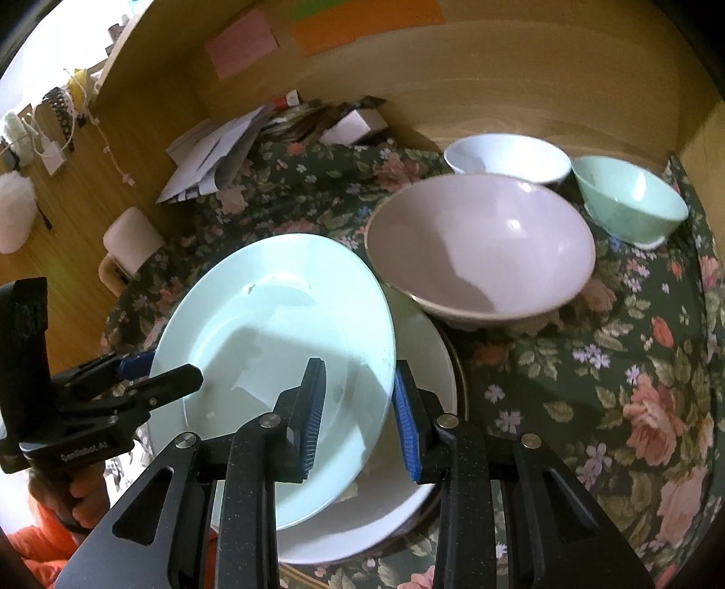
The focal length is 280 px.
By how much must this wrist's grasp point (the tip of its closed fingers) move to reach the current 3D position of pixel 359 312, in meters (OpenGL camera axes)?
(0.001, 0.031, -0.006)

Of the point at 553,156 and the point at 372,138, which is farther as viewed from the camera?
the point at 372,138

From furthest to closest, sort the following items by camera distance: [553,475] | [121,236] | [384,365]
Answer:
[121,236] → [384,365] → [553,475]

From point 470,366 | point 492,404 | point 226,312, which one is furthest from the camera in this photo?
point 226,312

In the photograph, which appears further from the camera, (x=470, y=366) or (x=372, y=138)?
(x=372, y=138)

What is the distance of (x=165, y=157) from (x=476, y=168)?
0.503m

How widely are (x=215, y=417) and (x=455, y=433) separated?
0.494 ft

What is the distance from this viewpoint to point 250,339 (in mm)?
172

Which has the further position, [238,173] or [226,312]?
[238,173]

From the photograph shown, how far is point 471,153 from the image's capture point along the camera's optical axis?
0.959ft

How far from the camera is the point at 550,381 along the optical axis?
13.1 centimetres

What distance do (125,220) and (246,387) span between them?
0.338 m

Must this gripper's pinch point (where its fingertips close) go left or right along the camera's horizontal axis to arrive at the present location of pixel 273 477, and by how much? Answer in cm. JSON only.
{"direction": "left", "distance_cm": 2.3}

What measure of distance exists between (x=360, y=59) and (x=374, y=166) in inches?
6.42

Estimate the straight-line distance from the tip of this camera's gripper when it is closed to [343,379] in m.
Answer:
0.007

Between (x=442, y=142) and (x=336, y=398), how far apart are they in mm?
355

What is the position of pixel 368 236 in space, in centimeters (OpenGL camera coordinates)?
(0.9, 4.3, -18.7)

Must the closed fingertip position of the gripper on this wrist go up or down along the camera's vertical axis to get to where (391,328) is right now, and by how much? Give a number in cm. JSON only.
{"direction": "up", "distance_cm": 2.5}

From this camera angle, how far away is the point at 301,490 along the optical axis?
0.321ft

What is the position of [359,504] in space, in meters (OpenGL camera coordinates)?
(0.002, -0.102, -0.113)

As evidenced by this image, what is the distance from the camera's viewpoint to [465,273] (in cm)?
20.6

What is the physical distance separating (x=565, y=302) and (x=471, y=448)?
92mm

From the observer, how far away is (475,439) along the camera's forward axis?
2.61 inches

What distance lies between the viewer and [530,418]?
0.402ft

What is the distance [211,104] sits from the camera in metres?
0.394

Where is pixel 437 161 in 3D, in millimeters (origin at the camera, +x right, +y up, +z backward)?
(103, 173, -309)

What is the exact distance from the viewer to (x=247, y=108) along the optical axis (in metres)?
0.387
